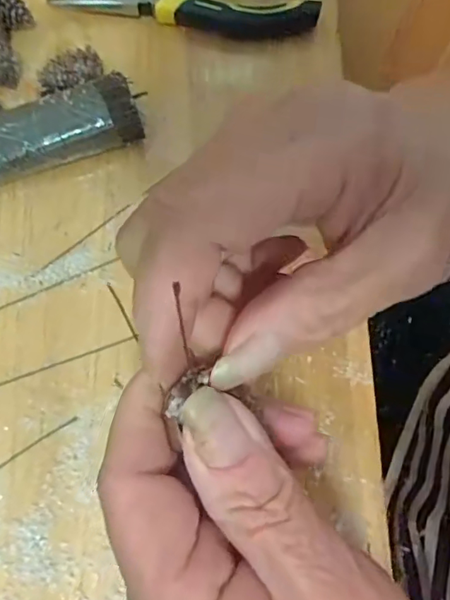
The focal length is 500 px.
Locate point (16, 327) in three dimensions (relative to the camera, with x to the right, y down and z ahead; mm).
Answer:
(-108, 14, 254)

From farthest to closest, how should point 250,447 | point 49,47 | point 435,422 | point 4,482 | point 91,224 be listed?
point 435,422
point 49,47
point 91,224
point 4,482
point 250,447

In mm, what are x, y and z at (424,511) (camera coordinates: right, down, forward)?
(122, 129, 313)

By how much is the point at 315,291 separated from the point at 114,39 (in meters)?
0.252

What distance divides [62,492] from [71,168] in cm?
17.1

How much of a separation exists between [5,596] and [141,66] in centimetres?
28.8

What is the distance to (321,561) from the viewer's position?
114 mm

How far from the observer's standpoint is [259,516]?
0.387 ft

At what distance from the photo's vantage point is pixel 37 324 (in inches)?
10.03

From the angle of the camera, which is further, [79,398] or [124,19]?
[124,19]

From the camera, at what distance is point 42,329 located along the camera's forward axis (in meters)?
0.254

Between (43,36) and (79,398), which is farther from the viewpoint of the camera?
(43,36)

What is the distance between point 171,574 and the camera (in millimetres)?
109

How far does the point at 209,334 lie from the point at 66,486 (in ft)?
0.471

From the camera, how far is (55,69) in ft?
0.893

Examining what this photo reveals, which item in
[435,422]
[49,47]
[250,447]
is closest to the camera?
[250,447]

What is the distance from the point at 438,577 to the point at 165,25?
360 mm

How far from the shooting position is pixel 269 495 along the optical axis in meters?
0.120

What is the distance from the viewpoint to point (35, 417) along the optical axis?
242mm

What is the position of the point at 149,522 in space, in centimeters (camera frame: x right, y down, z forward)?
(-1.7, 5.1, 11.5)

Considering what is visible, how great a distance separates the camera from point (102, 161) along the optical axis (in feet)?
0.915

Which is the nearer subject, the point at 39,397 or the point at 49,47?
the point at 39,397

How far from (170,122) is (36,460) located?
19.7 cm
